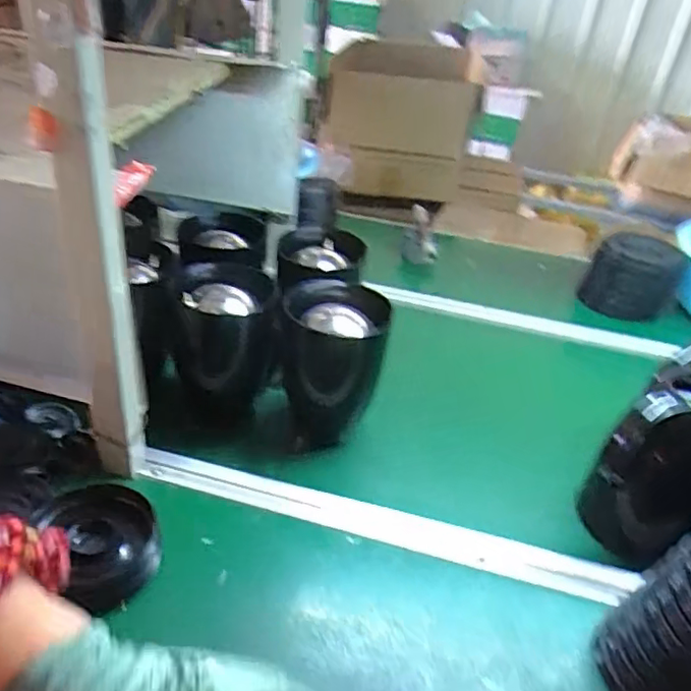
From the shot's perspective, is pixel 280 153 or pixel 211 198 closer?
pixel 280 153

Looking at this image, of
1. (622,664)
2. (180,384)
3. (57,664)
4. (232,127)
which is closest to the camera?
(57,664)

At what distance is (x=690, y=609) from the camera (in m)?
0.524

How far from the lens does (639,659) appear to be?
1.820ft

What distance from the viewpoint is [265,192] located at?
41.16 inches

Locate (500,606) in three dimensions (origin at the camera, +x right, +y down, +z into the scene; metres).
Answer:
(0.157, 0.264, 0.616)

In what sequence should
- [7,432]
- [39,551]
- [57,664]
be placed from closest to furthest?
[57,664] → [39,551] → [7,432]

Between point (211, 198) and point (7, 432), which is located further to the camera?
point (211, 198)

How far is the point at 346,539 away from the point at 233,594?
5.41 inches

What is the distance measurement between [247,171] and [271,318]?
0.418m

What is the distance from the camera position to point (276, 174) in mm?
1013

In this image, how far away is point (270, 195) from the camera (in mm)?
1051

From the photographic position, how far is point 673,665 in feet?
1.736

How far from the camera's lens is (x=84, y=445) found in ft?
2.323

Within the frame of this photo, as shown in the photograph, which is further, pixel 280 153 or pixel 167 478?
pixel 280 153

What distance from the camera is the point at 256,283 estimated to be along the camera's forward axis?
29.59 inches

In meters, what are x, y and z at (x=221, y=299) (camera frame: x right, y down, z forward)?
(-0.148, -0.054, 0.721)

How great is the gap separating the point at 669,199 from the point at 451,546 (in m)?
2.441

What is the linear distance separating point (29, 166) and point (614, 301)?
105.6cm

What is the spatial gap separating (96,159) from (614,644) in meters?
0.654

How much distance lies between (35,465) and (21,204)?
0.894 feet

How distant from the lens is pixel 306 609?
1.929 ft

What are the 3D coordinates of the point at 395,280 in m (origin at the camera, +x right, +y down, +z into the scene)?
(0.101, -0.132, 1.247)
